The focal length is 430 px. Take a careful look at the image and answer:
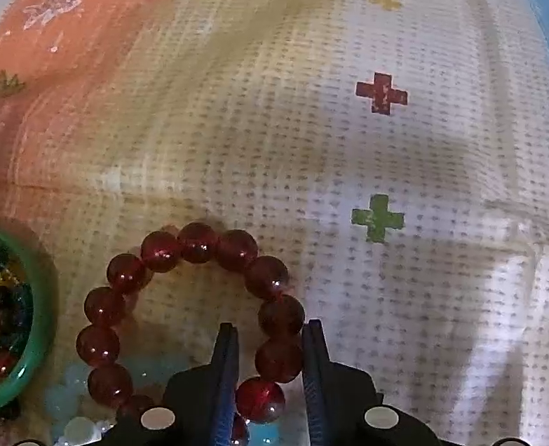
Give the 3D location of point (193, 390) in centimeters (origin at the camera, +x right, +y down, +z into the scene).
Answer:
(-1.6, 3.4, 8.2)

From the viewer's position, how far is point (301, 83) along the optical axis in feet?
0.540

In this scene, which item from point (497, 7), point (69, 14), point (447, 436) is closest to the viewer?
point (447, 436)

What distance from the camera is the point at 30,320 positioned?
13.3 centimetres

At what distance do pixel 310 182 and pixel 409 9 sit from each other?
0.366 ft

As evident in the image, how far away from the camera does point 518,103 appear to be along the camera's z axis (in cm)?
15.6

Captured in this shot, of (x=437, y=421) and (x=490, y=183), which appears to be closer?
(x=437, y=421)

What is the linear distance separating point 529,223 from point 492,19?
0.118m

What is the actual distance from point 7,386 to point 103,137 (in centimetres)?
10.2

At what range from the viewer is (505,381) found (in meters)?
0.112

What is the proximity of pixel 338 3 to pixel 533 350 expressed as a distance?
0.170m

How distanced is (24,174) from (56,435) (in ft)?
0.351

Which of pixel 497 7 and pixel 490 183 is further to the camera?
pixel 497 7

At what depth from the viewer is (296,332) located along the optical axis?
0.124 meters

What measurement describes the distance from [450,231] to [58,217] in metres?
0.142

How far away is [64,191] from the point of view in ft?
0.511

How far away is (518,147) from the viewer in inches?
5.80

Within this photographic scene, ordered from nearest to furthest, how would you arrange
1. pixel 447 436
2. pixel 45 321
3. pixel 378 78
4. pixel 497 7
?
pixel 447 436, pixel 45 321, pixel 378 78, pixel 497 7

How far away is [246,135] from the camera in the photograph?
0.509ft

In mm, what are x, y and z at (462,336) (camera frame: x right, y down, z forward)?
(57, 34, 119)

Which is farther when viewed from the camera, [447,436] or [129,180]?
[129,180]

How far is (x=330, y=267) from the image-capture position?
13.4 cm

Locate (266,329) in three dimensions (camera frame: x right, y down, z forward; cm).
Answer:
(-0.2, 3.1, 12.4)
